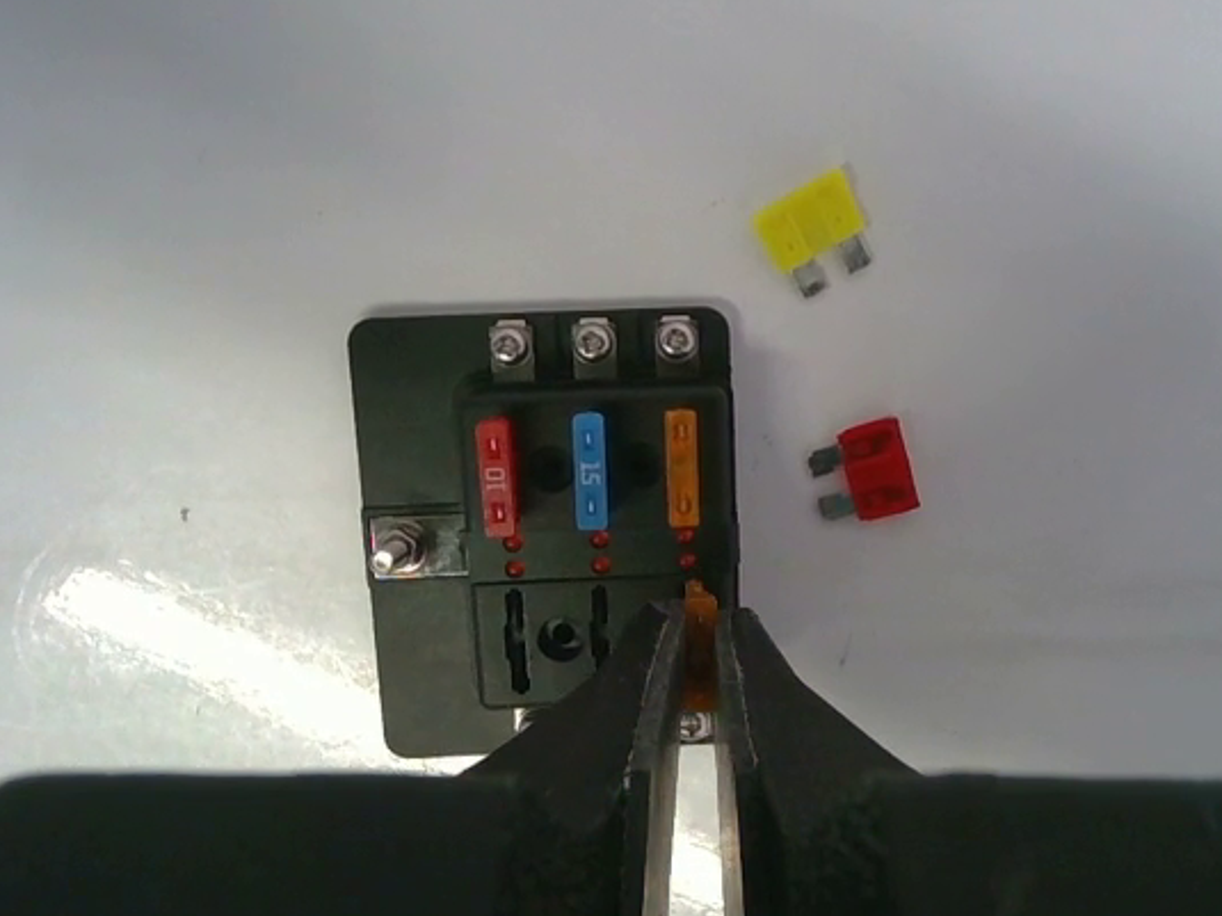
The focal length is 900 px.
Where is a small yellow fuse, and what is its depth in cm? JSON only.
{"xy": [816, 220], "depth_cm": 17.1}
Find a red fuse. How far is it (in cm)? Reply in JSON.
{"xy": [873, 455], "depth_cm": 17.8}
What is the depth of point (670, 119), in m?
0.168
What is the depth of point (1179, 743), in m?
0.194
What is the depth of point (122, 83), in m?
0.161
